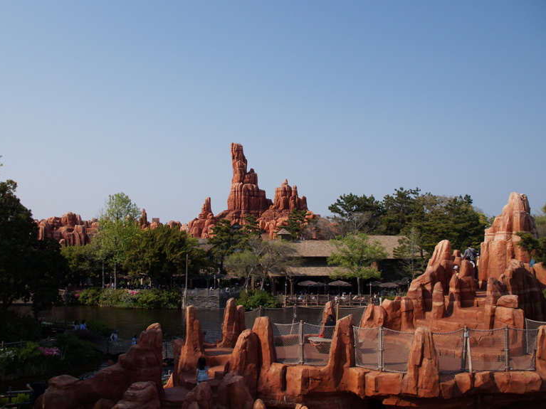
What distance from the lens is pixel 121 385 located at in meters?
12.7

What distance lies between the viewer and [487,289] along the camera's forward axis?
55.6ft

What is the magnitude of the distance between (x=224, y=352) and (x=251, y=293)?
2798cm

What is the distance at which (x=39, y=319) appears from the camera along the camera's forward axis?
102ft

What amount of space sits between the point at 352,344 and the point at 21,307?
1460 inches

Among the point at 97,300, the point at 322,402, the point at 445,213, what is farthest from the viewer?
the point at 445,213

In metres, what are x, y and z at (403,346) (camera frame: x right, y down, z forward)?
(3.78, 4.12, 15.30)

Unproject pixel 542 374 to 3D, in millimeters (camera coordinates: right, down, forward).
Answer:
(6992, 4417, 13877)

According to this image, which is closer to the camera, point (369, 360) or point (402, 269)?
point (369, 360)

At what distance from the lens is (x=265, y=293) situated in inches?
1718

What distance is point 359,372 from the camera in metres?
13.1

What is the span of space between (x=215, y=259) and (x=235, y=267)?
588 centimetres

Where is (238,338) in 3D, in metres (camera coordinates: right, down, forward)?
(-0.91, 3.57, 13.84)

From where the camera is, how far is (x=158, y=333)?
1334cm

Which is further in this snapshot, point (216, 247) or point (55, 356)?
point (216, 247)

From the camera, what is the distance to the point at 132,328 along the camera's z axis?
33482 millimetres

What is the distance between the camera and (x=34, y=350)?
21402 millimetres

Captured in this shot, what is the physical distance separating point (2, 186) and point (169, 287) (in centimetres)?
2520

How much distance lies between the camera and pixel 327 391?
43.6 ft

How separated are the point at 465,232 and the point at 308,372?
3805cm

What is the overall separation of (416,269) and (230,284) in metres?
18.2

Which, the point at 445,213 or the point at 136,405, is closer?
the point at 136,405

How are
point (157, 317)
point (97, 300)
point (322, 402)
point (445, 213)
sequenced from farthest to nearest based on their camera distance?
point (445, 213) > point (97, 300) > point (157, 317) > point (322, 402)
